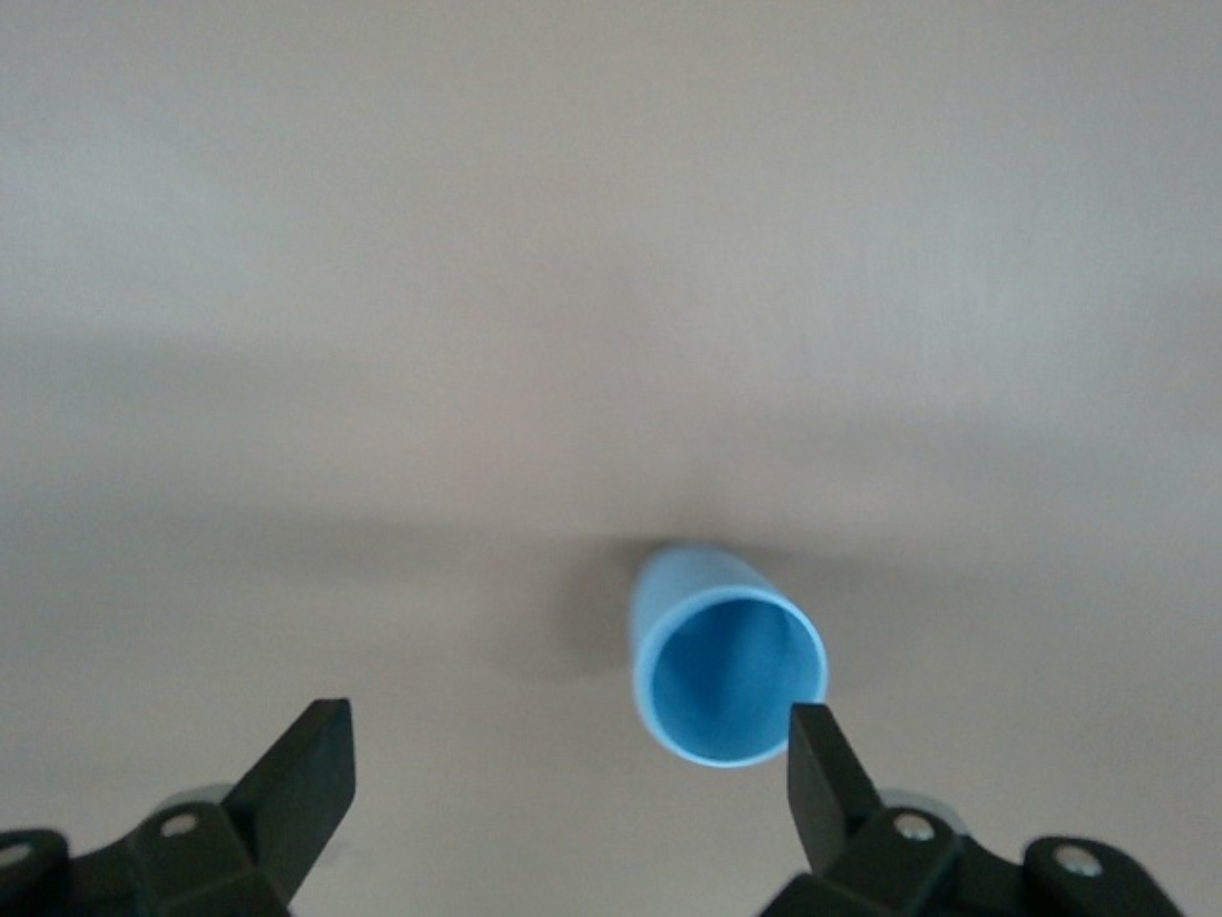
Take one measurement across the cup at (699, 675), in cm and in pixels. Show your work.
Real size ≈ 7.5 cm
Endpoints: (655, 734), (770, 584)
Apparent size = √((770 - 655)² + (734 - 584)²) = 189 px
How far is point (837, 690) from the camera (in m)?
0.405
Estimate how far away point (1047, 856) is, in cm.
9.9
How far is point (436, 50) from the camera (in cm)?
32.7
